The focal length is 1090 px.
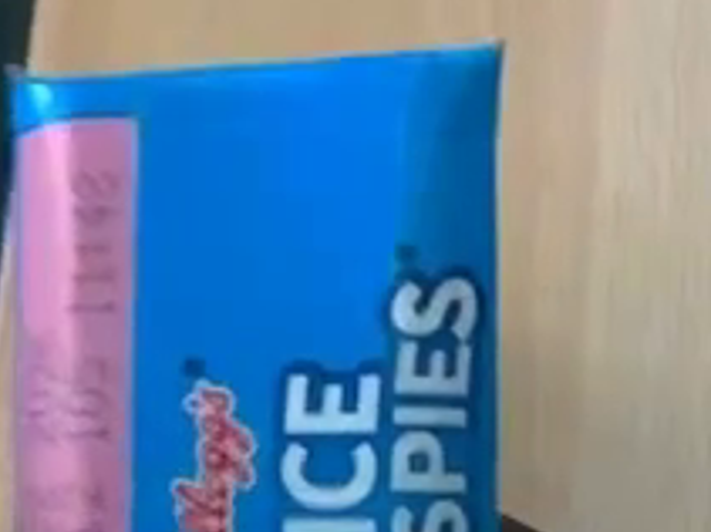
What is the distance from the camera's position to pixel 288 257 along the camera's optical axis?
8.5 centimetres

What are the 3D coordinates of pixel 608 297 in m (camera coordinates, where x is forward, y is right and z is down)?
(0.211, 0.044, 0.007)

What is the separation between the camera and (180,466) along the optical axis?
0.265 feet

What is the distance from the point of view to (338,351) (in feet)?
0.27

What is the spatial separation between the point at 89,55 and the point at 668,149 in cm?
11.1

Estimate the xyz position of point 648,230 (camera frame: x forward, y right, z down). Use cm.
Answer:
(21.4, 5.1, -0.6)

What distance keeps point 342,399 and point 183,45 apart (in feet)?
0.49

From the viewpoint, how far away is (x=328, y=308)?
0.08 metres

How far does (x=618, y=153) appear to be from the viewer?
8.55 inches

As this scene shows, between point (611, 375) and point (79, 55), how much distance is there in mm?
119

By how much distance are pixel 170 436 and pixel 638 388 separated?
0.14 meters

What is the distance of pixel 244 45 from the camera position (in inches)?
8.64

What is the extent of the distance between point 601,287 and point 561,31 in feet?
0.16

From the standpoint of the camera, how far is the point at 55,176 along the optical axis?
0.09 metres

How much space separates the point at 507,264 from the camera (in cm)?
21.2

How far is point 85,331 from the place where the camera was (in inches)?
3.28

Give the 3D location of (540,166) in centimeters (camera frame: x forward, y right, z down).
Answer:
(21.6, 3.3, -1.8)

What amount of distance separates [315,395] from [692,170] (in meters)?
0.15
